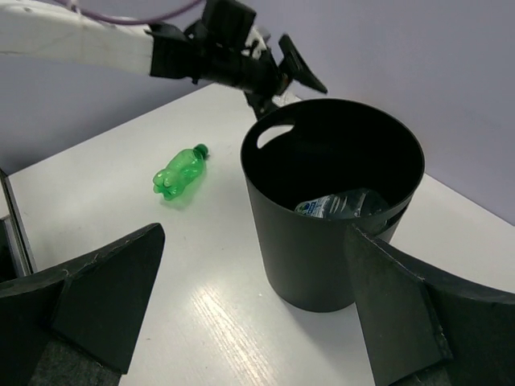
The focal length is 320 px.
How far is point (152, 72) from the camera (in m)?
0.43
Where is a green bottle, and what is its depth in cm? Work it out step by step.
Location: (187, 165)
Edge pixels: (171, 160), (192, 181)
Size in the image = √((192 − 171)² + (181 − 160)²) = 30 px
Physical size ≈ 6.0 cm
Depth = focal length × physical size / size in the image = 320 × 6.0 / 30 = 64.0 cm
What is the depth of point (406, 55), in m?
0.56
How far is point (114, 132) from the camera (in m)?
0.81
